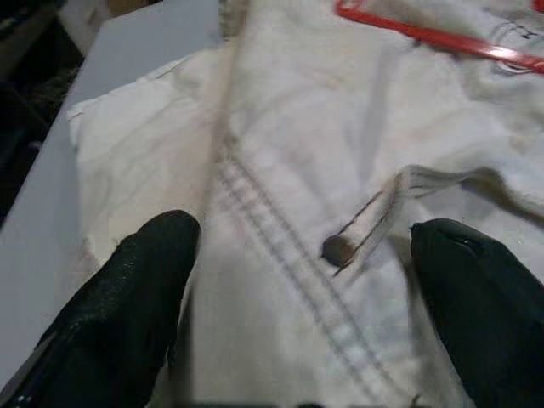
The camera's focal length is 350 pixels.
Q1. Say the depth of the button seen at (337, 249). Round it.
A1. 3 in, roughly.

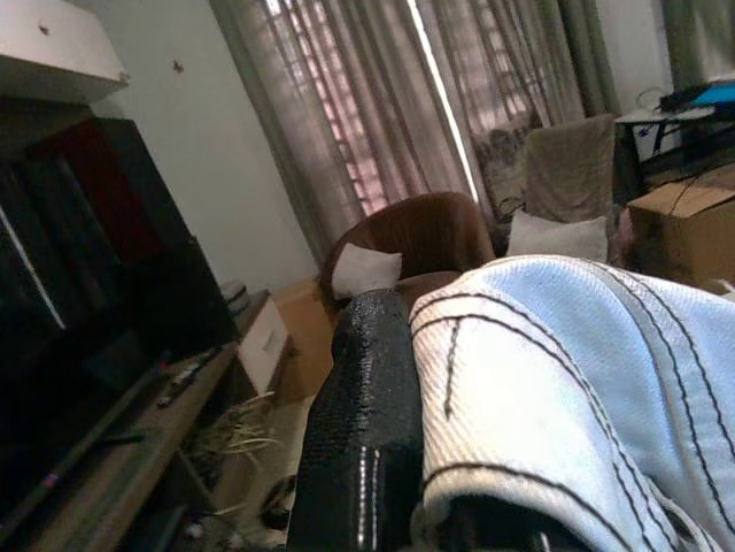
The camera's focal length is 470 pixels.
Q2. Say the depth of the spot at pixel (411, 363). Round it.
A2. 3 in, roughly.

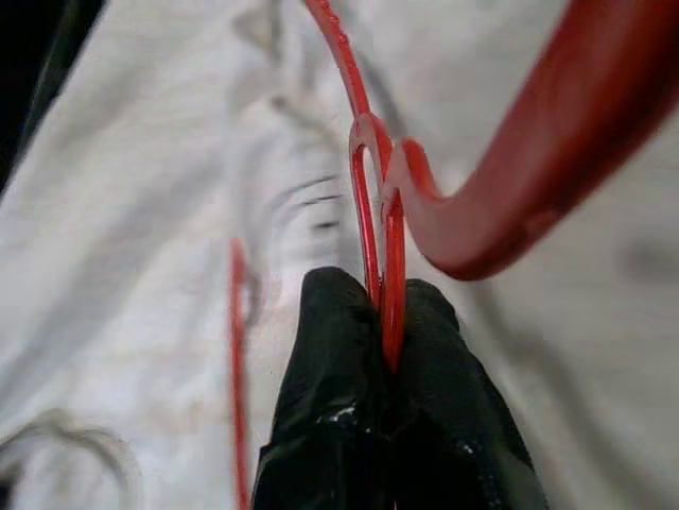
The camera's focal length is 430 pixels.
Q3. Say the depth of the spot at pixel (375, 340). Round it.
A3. 3 in, roughly.

